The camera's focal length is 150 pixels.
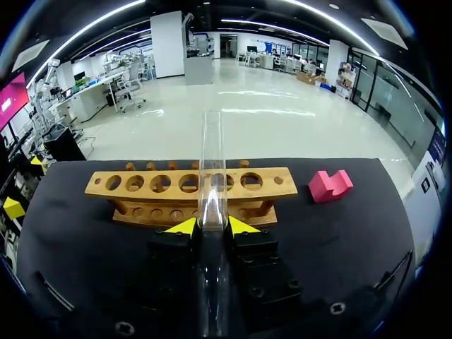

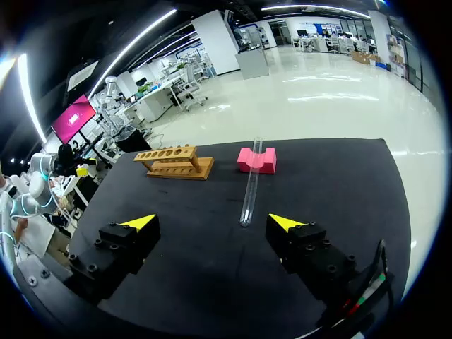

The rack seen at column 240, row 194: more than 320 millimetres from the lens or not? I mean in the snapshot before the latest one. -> no
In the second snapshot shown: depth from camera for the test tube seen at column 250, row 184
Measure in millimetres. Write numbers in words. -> three hundred twelve millimetres
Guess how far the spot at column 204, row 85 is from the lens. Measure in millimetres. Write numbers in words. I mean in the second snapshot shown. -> four thousand three hundred forty-three millimetres
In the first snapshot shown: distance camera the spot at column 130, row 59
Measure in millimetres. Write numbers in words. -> three thousand thirty millimetres
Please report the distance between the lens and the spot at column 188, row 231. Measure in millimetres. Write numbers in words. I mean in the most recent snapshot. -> two hundred eighty-seven millimetres
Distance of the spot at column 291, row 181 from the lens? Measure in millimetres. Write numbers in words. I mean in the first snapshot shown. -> one hundred thirty-nine millimetres
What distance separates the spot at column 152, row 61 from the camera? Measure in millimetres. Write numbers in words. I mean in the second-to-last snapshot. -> three thousand seven hundred sixty-three millimetres
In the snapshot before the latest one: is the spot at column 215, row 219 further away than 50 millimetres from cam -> yes
